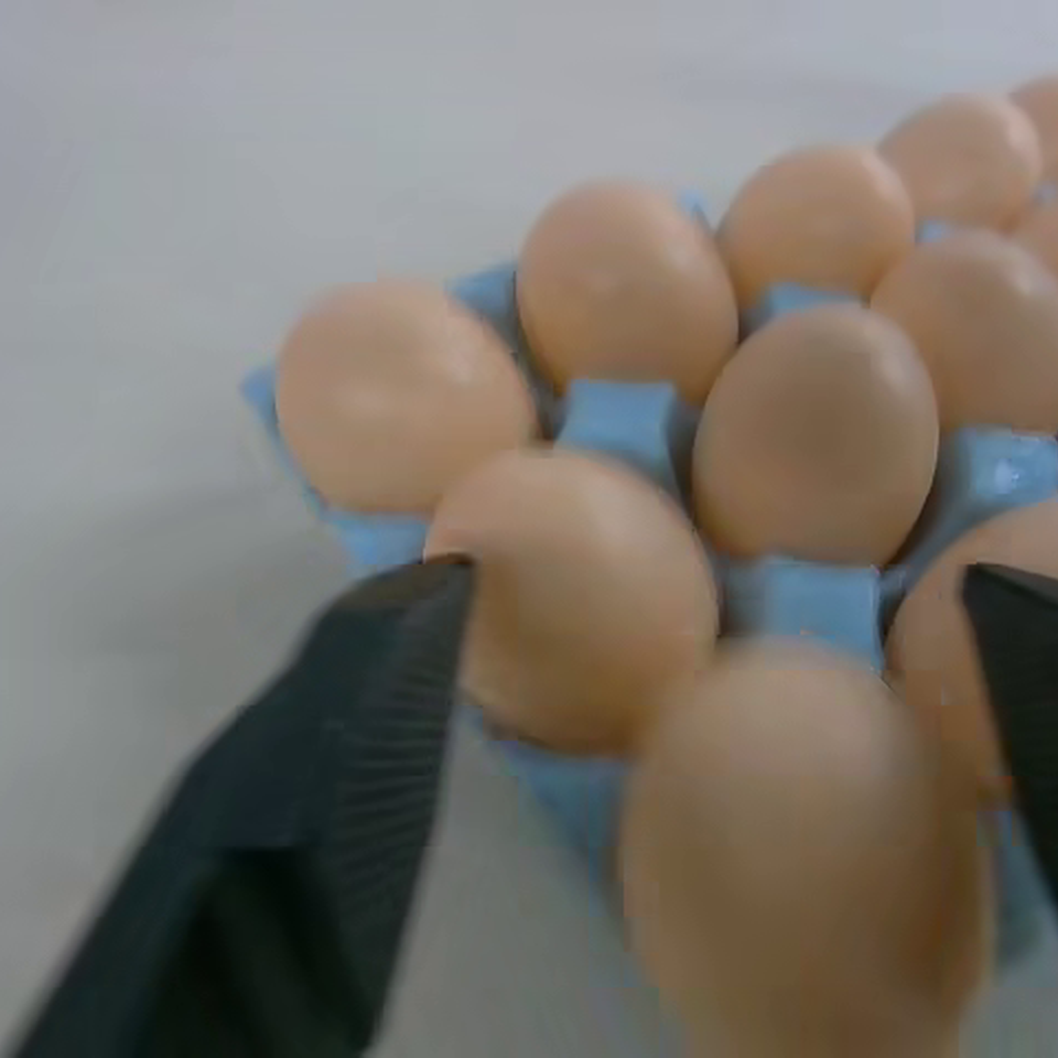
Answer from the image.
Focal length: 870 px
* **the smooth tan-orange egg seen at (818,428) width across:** 3.5 centimeters
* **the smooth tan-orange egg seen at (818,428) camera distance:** 12.0 centimeters
